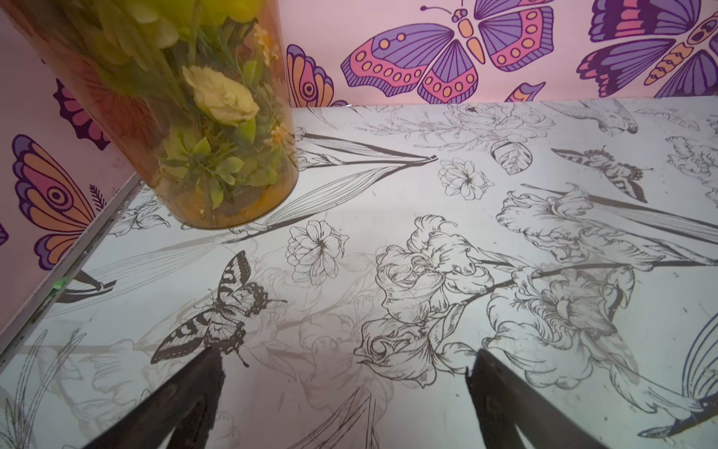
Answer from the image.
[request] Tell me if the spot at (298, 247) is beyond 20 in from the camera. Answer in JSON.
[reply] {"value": false}
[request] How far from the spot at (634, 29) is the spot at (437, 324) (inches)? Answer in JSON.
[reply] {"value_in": 19.4}
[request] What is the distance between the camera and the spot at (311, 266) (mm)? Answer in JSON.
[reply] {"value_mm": 211}
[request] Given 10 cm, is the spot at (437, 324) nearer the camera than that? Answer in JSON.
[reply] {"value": false}
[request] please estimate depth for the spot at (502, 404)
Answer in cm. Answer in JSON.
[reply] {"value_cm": 7.7}
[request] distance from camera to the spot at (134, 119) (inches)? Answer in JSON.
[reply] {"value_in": 6.5}
